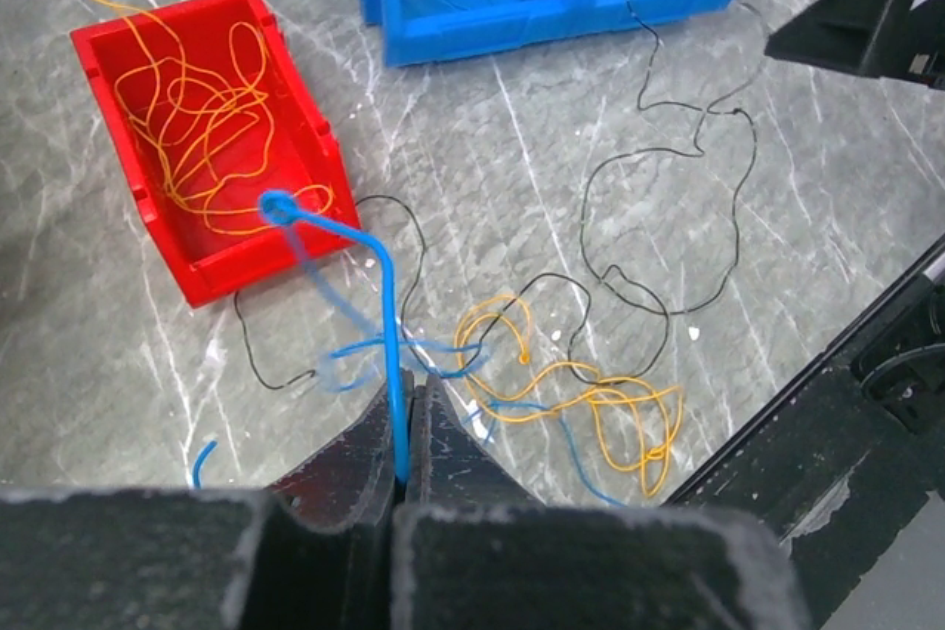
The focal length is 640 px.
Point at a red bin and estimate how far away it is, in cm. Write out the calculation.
Position in the image: (122, 129)
Opposite edges: (171, 4), (276, 276)
Apparent size = √((276 − 171)² + (276 − 4)²) = 292 px
Real size ≈ 18.5 cm
Distance = focal length × real size ÷ apparent size = 640 × 18.5 ÷ 292 = 40.5 cm
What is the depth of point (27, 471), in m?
0.384
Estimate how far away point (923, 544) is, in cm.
44.5
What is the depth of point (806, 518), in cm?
43.8
